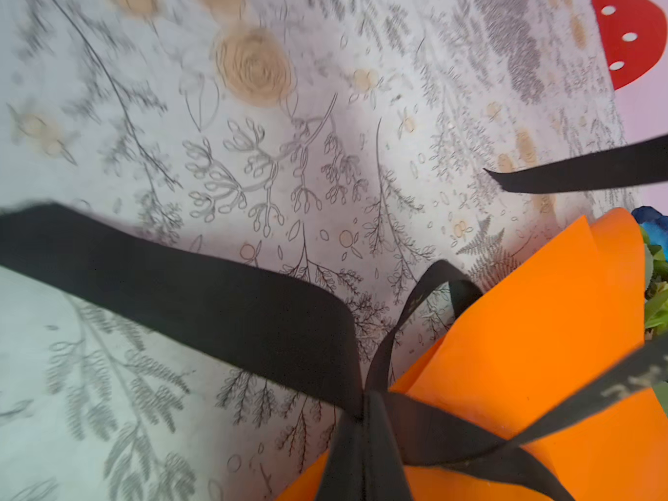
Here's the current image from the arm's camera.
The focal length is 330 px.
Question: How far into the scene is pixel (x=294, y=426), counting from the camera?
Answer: 16.7 centimeters

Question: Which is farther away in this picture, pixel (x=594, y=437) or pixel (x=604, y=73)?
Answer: Pixel (x=604, y=73)

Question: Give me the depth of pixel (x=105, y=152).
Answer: 13.8 centimeters

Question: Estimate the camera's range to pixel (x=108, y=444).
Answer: 13.5 centimeters

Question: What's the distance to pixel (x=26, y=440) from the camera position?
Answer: 12.5 centimeters

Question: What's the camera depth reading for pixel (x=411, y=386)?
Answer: 17.7 centimeters

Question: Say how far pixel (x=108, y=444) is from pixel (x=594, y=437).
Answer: 29.8 centimeters

